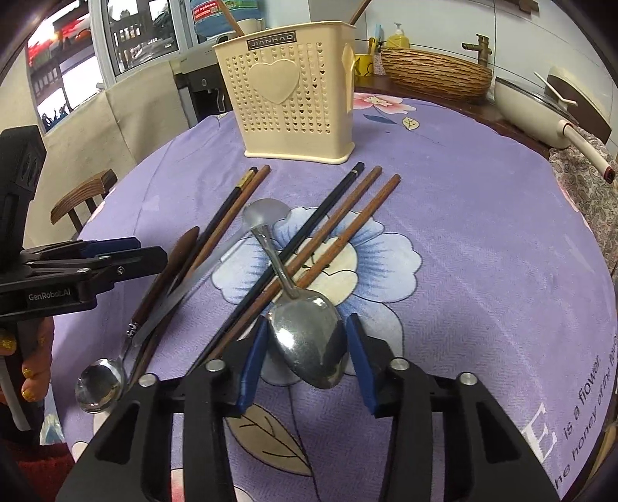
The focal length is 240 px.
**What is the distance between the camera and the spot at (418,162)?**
Roughly 8.9 inches.

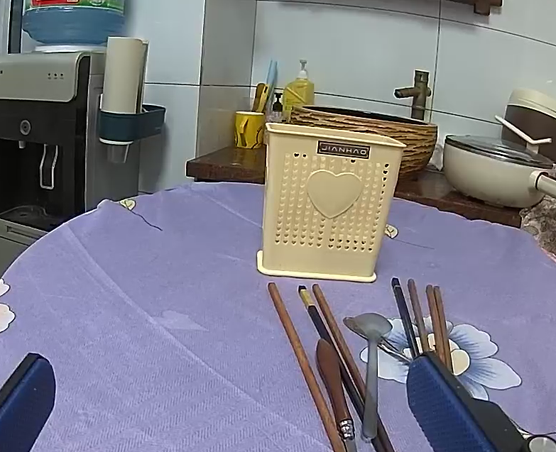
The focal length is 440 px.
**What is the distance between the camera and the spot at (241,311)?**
Roughly 15.1 inches.

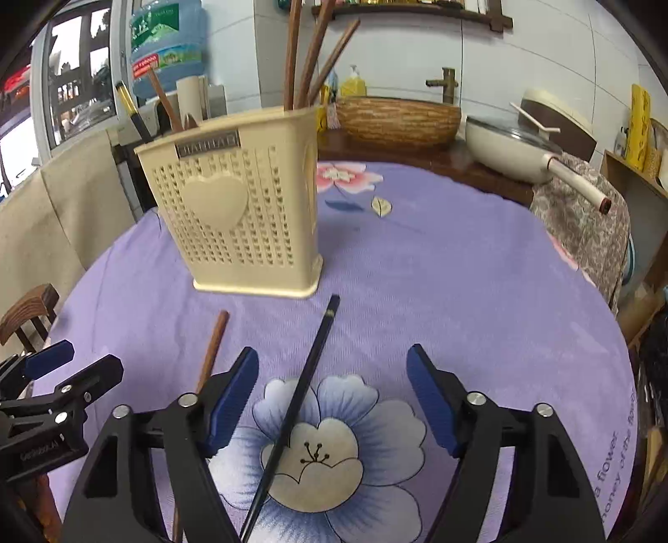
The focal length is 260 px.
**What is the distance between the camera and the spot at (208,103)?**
Roughly 20.7 inches.

